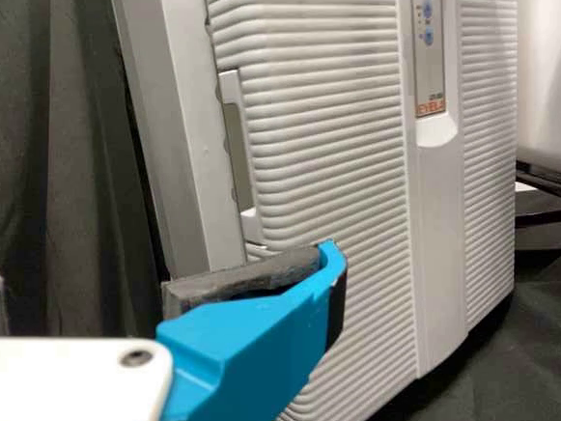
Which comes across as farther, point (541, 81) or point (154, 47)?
point (541, 81)

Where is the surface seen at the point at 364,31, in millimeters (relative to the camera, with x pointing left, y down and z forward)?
(-50, -107, 260)

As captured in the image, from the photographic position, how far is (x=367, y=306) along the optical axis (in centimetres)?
29.4

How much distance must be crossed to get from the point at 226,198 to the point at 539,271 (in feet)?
1.27

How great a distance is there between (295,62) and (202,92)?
0.07m

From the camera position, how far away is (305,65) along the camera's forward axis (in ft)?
0.78

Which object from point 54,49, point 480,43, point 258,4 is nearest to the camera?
point 258,4

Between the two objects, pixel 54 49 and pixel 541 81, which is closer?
pixel 541 81

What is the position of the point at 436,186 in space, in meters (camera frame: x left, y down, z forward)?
(-0.113, -0.017, 0.319)

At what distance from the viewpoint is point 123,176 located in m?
0.85

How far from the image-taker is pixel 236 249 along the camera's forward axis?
293 mm

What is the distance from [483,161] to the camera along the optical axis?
359 mm

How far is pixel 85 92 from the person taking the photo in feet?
2.69

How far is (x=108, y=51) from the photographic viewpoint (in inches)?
32.44

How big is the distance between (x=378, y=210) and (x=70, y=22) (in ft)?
2.53

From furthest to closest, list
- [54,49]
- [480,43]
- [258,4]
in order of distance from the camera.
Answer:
[54,49] > [480,43] > [258,4]

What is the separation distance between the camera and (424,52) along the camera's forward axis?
29.5cm

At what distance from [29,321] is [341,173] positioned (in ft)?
2.54

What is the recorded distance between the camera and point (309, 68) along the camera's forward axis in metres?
0.24

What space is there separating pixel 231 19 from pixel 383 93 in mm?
105

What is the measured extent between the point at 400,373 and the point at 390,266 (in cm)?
8.4

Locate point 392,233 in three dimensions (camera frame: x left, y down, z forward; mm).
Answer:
(-76, 15, 298)

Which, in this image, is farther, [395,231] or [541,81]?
[541,81]
